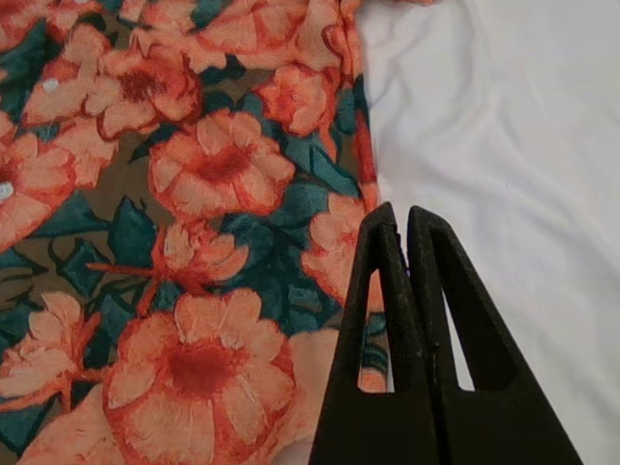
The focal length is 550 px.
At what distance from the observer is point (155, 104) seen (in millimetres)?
414

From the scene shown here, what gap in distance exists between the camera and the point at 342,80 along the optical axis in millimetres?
402

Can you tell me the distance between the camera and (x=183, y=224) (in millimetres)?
358

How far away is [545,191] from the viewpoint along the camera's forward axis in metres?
0.334

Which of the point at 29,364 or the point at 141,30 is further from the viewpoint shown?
the point at 141,30

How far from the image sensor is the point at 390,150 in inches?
14.55

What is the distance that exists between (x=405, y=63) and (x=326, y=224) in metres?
0.153

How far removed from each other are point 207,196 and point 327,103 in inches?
4.33

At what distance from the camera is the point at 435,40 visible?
16.39 inches

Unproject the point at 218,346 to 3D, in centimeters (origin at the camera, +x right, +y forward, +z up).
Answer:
(-5.0, 30.8, -6.4)

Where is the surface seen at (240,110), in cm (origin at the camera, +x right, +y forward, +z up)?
(-4.8, 40.0, 8.7)

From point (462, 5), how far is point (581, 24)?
9.4 cm

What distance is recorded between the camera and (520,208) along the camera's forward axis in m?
0.330

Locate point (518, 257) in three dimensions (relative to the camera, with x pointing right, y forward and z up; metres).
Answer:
(0.124, 0.313, -0.015)

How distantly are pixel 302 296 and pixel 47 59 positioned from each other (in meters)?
0.304

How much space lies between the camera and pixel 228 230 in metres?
0.348

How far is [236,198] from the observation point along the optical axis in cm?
36.0

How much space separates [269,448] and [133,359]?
9.4 centimetres

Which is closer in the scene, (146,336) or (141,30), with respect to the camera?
(146,336)

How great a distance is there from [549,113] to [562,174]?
0.053m

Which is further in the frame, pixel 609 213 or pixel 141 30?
pixel 141 30
